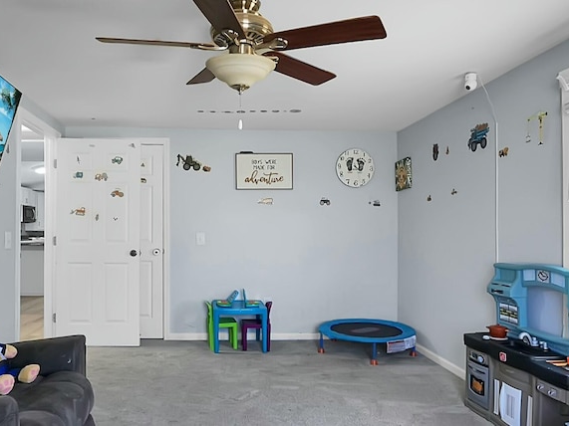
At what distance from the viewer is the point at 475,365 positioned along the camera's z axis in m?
3.16

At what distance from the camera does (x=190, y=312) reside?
5.09 metres

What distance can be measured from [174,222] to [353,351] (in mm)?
2231

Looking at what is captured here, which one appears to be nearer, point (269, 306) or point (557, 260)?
point (557, 260)

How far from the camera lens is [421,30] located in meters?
2.61

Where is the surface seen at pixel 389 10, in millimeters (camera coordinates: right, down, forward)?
(508, -986, 2383)

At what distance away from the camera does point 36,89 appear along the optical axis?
3.63 metres

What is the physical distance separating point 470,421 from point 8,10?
11.3 ft

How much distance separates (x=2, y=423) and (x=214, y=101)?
9.51 feet

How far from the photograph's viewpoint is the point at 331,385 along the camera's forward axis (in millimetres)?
3709

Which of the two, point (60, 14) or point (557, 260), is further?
point (557, 260)

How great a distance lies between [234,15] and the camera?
1.72 metres

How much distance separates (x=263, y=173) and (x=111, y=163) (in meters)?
1.55

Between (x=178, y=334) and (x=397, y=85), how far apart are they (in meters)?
3.28

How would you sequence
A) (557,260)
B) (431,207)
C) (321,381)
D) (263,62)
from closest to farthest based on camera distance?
1. (263,62)
2. (557,260)
3. (321,381)
4. (431,207)

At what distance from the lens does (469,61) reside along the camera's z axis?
3.10m

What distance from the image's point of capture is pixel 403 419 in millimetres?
3066

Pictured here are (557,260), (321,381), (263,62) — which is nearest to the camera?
(263,62)

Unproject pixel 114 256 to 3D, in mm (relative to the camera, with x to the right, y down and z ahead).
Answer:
(-1683, 428, 4788)

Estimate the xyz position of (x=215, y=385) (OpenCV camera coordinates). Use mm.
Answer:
(-518, 1302, 3668)

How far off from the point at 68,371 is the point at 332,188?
3.38 m

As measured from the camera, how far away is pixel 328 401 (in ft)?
11.0
